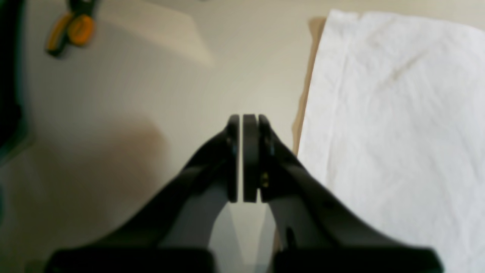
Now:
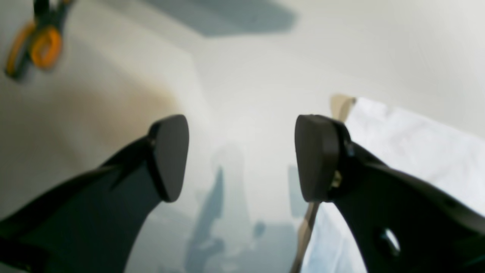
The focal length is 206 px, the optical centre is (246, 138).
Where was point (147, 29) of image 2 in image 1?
[154, 3]
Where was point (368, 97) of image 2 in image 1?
[339, 9]
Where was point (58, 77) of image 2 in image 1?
[90, 48]
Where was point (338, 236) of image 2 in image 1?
[326, 123]
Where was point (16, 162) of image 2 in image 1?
[59, 112]
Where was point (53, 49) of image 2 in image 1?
[86, 30]
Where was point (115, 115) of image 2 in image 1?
[132, 65]
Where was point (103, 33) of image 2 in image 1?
[122, 13]
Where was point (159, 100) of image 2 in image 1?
[165, 49]
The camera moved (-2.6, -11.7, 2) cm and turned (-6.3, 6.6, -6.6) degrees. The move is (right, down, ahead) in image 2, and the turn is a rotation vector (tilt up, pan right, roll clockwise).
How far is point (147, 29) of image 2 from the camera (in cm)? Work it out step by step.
In image 1: (154, 3)
Lens distortion: small
Without the rotation = (154, 3) rotated by (6.3, -6.6, 6.6) degrees = (134, -55)
Parallax in y = -55 - 29 = -84 px
Pixels from centre = -55 - 138 = -193 px
Depth = (focal length × move down - pixels from centre × move ahead) / parallax = (206 × (-11.7) - (-193) × 2) / (-84) = (-2410.2 - (-386)) / (-84) = -2024.2 / (-84) = 24.1 cm
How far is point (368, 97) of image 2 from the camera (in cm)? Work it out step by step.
In image 1: (339, 9)
Lens distortion: small
Without the rotation = (339, 9) rotated by (6.3, -6.6, 6.6) degrees = (333, -6)
Parallax in y = -6 - 97 = -103 px
Pixels from centre = -6 - 138 = -144 px
Depth = (focal length × move down - pixels from centre × move ahead) / parallax = (206 × (-11.7) - (-144) × 2) / (-103) = (-2410.2 - (-288)) / (-103) = -2122.2 / (-103) = 20.6 cm
